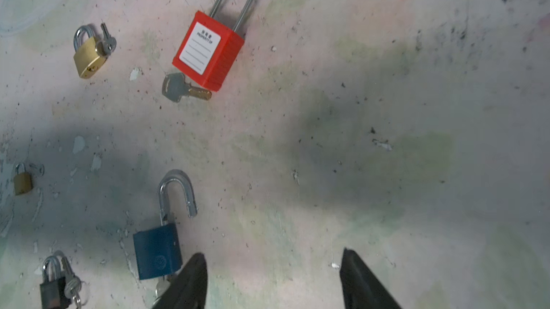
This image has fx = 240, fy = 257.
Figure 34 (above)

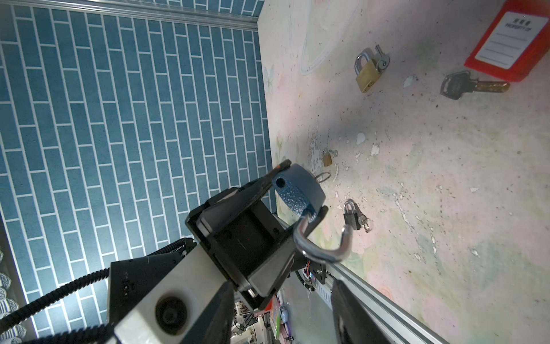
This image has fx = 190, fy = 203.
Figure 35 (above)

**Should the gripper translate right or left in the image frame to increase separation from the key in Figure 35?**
Left

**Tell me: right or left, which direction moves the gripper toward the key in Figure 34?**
Left

